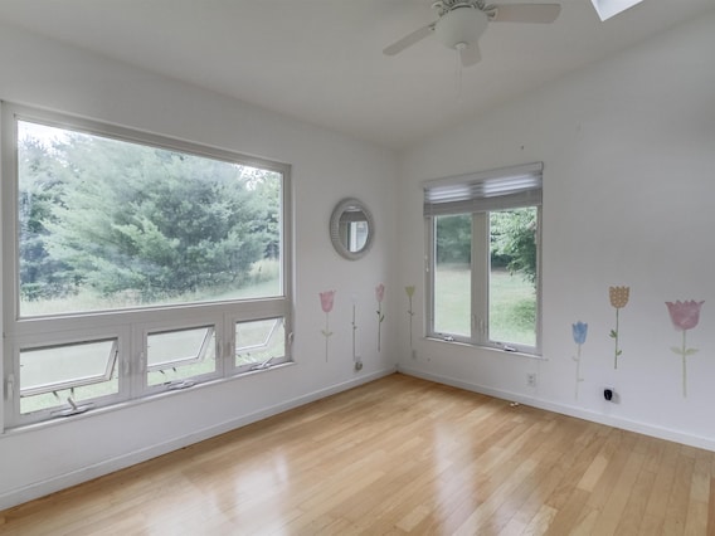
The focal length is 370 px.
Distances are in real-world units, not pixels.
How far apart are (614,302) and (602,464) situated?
1.21m

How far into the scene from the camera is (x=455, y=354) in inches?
152

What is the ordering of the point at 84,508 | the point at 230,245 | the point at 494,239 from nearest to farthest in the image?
the point at 84,508 → the point at 230,245 → the point at 494,239

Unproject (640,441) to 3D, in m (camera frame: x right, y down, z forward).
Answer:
(2.05, 1.25, 2.68)

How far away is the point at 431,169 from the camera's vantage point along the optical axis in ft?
13.1

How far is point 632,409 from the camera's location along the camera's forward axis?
9.30ft

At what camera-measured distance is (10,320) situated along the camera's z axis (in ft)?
6.75

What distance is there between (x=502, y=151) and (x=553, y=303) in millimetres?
1452

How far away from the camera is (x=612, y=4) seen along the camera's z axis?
95.5 inches

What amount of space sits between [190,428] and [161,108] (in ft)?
7.30

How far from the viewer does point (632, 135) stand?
281cm

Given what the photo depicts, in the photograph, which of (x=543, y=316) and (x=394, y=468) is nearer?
(x=394, y=468)

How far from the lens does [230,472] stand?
91.9 inches

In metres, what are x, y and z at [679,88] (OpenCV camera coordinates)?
(2.29, -1.28, 2.63)

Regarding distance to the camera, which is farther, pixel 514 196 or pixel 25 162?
pixel 514 196

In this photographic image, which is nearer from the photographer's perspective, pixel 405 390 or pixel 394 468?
pixel 394 468

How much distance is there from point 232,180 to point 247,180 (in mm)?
134

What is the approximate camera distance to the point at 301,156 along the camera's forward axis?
3.36 metres

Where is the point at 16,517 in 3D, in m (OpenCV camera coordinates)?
(-1.73, 1.27, 1.93)

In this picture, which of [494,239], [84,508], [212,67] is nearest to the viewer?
[84,508]

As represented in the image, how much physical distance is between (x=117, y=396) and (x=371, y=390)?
7.20 ft

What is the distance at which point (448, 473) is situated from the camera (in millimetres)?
2291

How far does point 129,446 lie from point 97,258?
1206 millimetres
